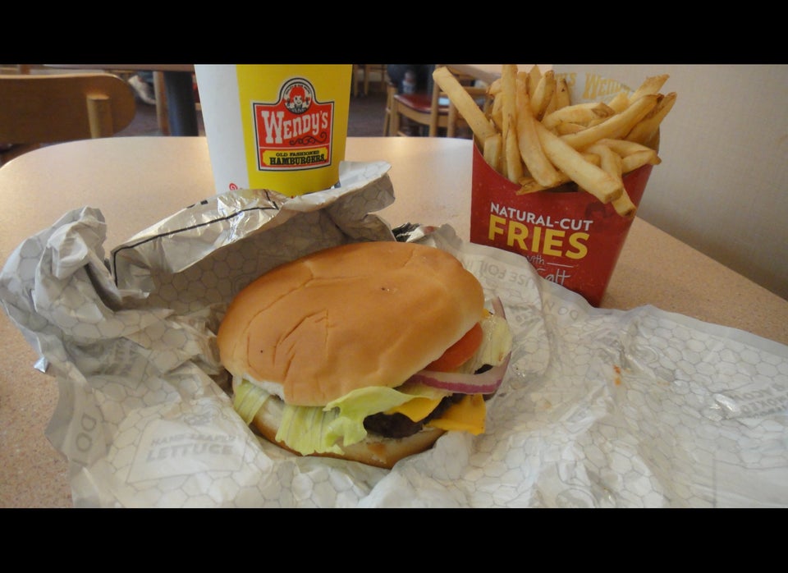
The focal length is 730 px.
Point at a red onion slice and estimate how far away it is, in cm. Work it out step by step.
Pixel: (468, 380)
Opposite edges: (408, 381), (510, 351)
Size in pixels = sqrt((510 - 408)^2 + (381 - 351)^2) = 106 px
True size: about 4.9 cm
Depth = focal length * true size / size in pixels = 730 * 4.9 / 106 = 33.7 cm
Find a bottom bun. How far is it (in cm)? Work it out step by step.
Pixel: (359, 449)
Opposite edges: (252, 423), (428, 449)
Size in pixels = sqrt((428 - 252)^2 + (449 - 423)^2) = 178 px
True size: about 7.9 cm
Depth = focal length * true size / size in pixels = 730 * 7.9 / 178 = 32.4 cm
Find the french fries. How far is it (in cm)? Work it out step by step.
Pixel: (564, 131)
Opposite edges: (436, 82), (656, 151)
Size in pixels = sqrt((656 - 436)^2 + (151 - 82)^2) = 231 px
True size: about 12.2 cm
Depth = focal length * true size / size in pixels = 730 * 12.2 / 231 = 38.6 cm
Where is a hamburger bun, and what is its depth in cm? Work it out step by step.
Pixel: (350, 330)
Opposite edges: (226, 367), (483, 291)
Size in pixels = sqrt((483 - 226)^2 + (367 - 291)^2) = 268 px
True size: about 12.3 cm
Depth = focal length * true size / size in pixels = 730 * 12.3 / 268 = 33.5 cm
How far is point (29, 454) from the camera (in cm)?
30.4
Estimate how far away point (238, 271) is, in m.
0.396
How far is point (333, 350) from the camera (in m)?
0.321
